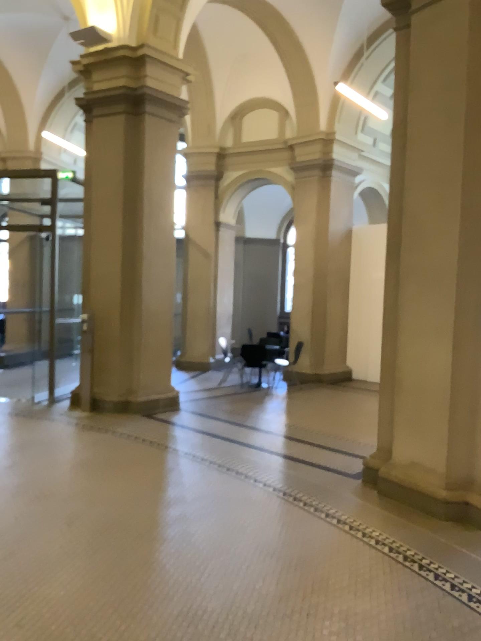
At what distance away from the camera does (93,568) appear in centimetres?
311

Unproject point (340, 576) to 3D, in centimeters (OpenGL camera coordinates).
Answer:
(58, -152, -313)

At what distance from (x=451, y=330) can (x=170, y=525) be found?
2.41 meters

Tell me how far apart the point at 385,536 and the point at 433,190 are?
253 centimetres

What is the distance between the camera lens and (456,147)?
395 centimetres

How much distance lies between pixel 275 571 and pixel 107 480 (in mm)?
1896

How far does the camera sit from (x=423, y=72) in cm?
422

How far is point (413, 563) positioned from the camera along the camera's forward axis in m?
3.31

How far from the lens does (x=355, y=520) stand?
3.90 metres

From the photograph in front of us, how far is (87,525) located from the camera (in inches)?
145

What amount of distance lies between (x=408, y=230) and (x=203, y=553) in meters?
2.85

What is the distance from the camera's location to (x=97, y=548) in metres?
3.35

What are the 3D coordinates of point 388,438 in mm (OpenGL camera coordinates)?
(1234, -1035, -4492)

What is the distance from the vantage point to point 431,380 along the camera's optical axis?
4.11 metres

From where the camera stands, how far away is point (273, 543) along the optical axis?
3506 millimetres

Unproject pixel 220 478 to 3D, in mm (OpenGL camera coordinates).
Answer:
(-165, -1427, -4688)
